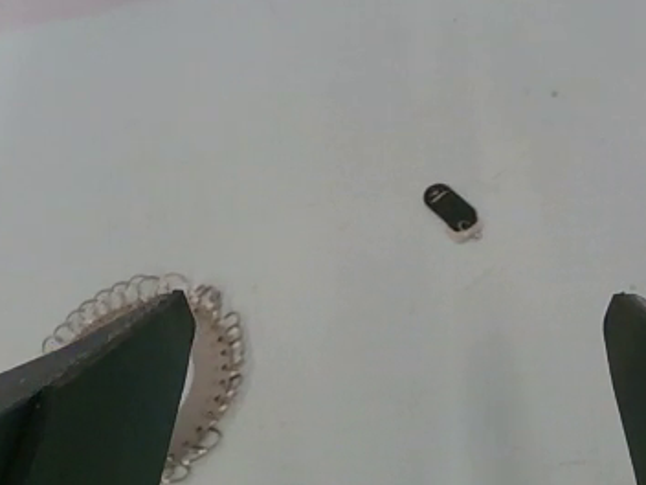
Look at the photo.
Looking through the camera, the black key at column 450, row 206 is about 0.51 m away.
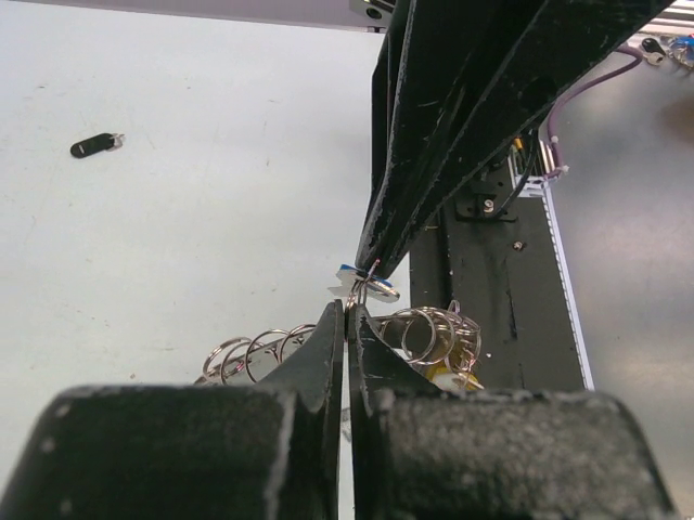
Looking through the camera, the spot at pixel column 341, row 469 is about 0.09 m away.
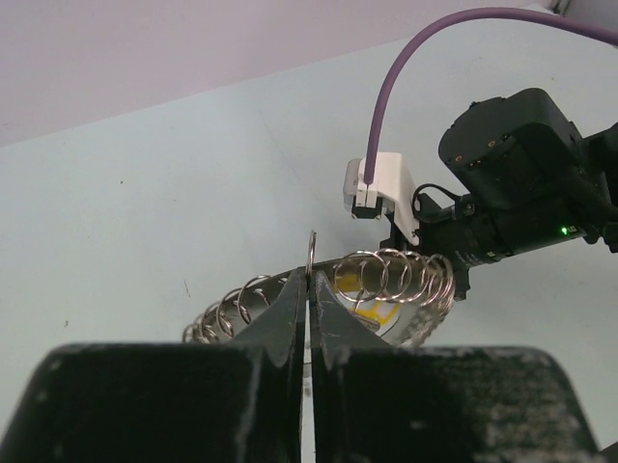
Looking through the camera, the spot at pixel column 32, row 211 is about 0.52 m away.
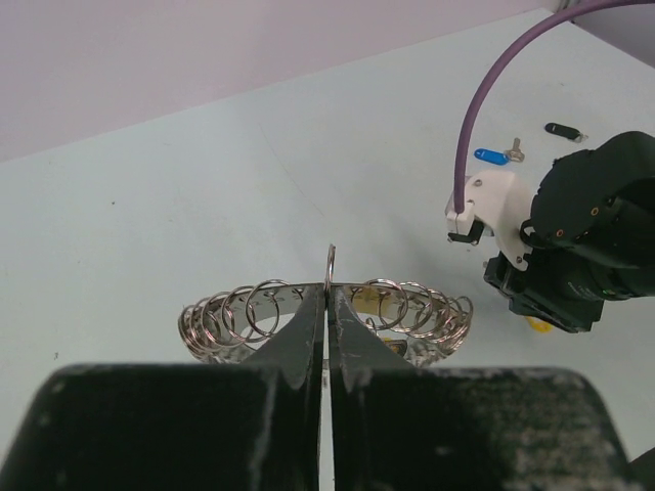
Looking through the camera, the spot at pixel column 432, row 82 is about 0.69 m away.
